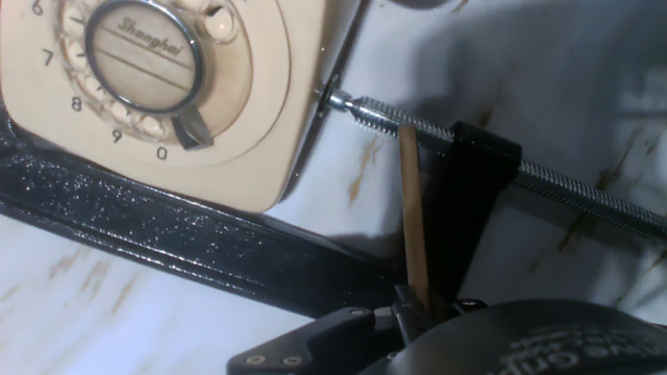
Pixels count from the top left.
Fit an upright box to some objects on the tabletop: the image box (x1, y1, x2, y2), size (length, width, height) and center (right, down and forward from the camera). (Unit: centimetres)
black metal clamp: [424, 122, 522, 302], [9.7, 3.8, 2.9], [7.0, 1.5, 27.1] cm

